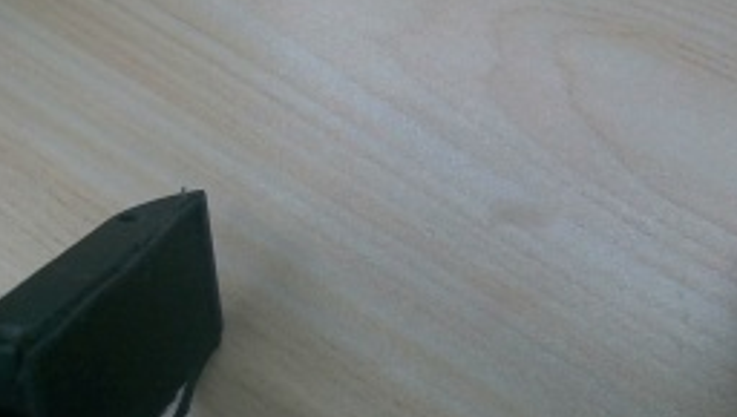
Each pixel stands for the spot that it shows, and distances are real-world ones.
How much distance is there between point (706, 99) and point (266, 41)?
8.7 cm

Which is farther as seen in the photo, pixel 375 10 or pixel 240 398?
pixel 375 10

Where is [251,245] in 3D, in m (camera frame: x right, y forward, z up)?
(-0.019, 0.112, -0.006)

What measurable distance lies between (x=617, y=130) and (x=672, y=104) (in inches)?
0.48

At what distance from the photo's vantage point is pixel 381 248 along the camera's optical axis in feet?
0.353

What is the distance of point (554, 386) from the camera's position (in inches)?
3.73

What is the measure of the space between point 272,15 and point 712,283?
98 millimetres

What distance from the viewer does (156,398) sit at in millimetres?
75

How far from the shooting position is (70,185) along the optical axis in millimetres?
121

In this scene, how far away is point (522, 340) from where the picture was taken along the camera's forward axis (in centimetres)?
9.8

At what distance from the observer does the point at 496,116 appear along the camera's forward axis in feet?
0.374

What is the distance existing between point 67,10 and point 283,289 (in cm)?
7.9

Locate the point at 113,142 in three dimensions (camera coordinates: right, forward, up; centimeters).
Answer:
(-4.7, 12.4, 1.3)

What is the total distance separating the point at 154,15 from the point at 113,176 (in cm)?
3.7

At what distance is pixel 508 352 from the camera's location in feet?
0.321

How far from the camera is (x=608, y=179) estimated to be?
4.16 inches

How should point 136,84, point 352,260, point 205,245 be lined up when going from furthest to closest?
point 136,84 → point 352,260 → point 205,245

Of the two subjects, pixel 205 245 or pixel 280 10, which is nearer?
pixel 205 245

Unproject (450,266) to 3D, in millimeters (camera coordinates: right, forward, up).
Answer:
(14, 105, -10)

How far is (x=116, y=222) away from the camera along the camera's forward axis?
78mm

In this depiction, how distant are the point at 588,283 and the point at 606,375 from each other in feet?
0.048

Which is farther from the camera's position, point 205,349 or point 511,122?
point 511,122

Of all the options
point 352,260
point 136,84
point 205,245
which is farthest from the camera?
point 136,84
